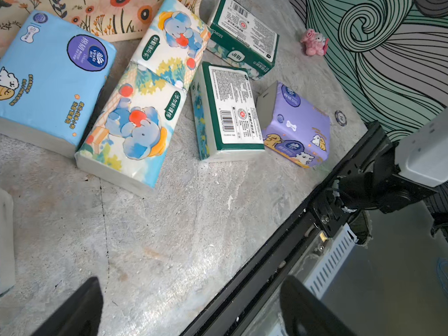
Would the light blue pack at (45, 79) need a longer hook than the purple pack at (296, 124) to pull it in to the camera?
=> No
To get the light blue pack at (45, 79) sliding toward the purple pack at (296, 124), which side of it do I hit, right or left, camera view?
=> Left
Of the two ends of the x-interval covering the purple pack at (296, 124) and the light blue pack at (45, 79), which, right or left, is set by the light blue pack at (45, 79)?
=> Left
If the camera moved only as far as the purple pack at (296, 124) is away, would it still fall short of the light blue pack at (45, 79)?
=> No
